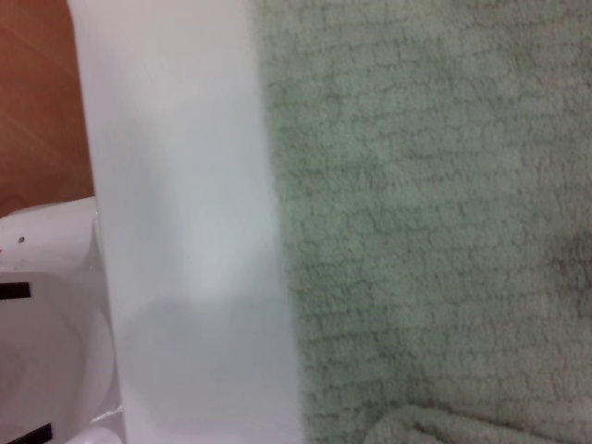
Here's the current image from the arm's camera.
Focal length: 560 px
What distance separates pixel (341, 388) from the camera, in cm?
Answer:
19.7
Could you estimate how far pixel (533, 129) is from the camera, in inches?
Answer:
7.7
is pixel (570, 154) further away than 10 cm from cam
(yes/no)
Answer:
Yes
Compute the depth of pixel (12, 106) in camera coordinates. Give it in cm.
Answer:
105.7
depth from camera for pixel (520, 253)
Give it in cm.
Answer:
19.3
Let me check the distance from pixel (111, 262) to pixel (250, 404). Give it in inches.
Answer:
3.0
